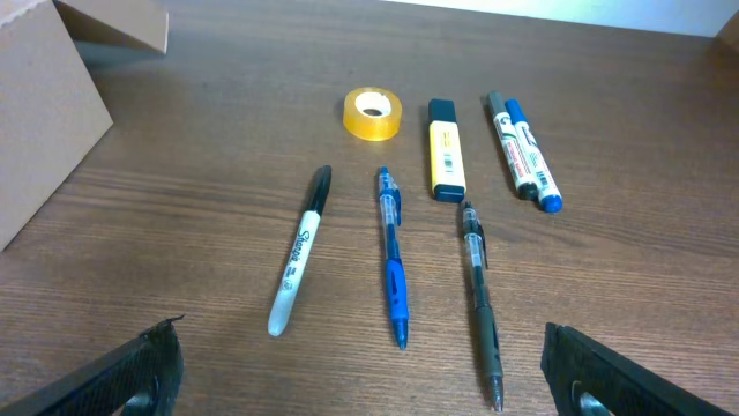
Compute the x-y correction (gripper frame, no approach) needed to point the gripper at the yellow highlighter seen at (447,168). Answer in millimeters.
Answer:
Right by 63 mm and down by 25 mm.
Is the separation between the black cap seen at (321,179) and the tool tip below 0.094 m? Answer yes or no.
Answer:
No.
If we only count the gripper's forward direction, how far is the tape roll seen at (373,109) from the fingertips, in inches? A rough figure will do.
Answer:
11 in.
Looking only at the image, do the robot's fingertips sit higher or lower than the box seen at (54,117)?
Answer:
Lower.
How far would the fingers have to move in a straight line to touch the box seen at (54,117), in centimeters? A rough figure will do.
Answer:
30 cm.
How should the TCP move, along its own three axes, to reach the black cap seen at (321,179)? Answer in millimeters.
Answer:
Left by 35 mm, down by 29 mm and forward by 197 mm.
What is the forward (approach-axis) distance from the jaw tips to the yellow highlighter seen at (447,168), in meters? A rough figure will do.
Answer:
0.21 m.
